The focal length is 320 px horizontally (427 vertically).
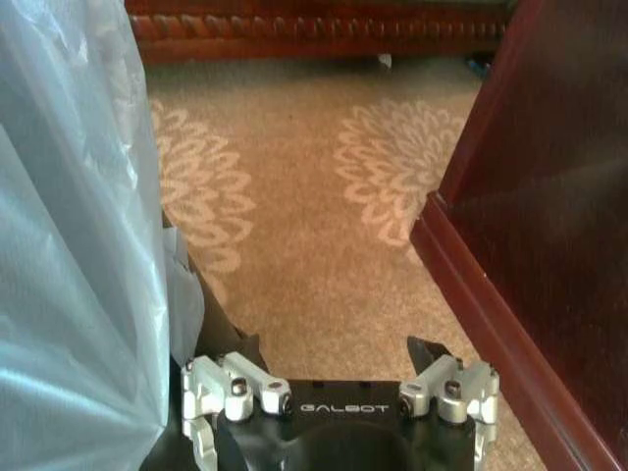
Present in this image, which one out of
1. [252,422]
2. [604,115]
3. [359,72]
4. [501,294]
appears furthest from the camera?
[359,72]

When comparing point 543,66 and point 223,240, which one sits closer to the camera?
point 543,66

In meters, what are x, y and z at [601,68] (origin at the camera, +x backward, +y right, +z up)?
(-0.293, 0.260, 0.118)

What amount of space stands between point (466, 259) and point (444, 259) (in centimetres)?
3.4

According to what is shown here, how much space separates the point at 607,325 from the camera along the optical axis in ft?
1.006

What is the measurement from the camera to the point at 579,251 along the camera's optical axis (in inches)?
12.66

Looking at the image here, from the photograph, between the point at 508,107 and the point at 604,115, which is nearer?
the point at 604,115

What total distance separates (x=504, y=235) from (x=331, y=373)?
0.246 meters

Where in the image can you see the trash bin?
(212, 324)

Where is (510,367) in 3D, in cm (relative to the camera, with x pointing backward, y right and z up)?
(-38.6, 23.4, -11.7)

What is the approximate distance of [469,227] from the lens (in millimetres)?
432

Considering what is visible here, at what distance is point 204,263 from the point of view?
436 millimetres

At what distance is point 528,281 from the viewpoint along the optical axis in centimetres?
36.8

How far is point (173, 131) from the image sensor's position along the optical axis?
0.560 m

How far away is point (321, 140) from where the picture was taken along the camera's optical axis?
2.043 feet

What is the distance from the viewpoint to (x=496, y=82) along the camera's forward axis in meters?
0.377

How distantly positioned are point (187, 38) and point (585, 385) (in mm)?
641

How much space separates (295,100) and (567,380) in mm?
578
